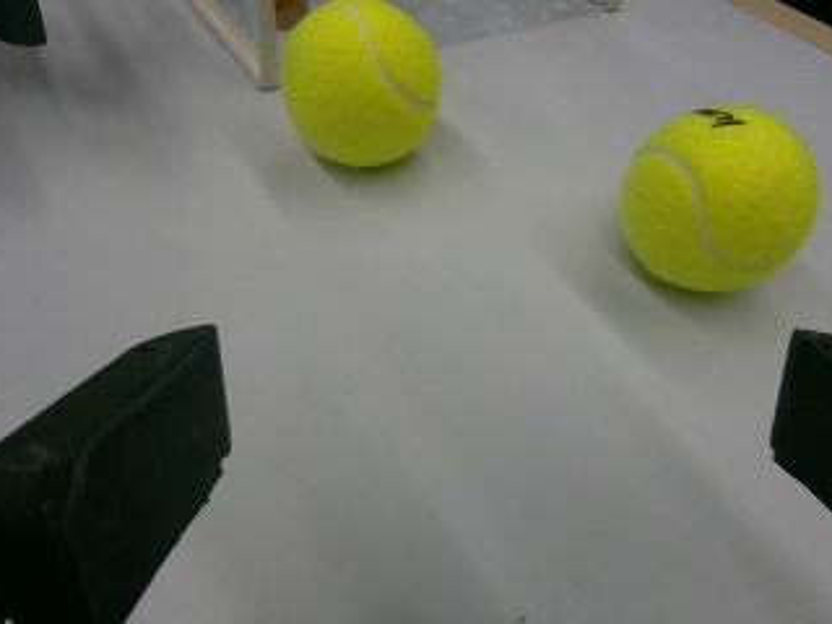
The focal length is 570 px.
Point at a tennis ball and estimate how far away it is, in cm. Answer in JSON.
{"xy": [721, 180], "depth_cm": 17.7}
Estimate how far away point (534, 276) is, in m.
0.22
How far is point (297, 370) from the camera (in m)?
0.19
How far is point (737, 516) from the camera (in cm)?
16.8
